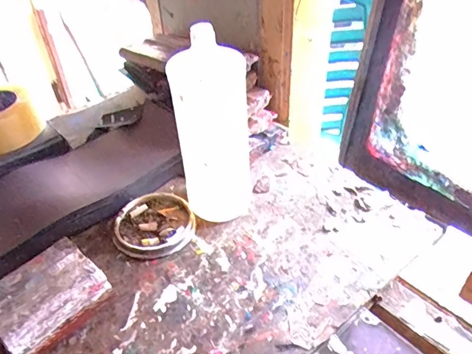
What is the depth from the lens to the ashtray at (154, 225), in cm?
54.2
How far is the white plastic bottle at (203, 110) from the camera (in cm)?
50.8
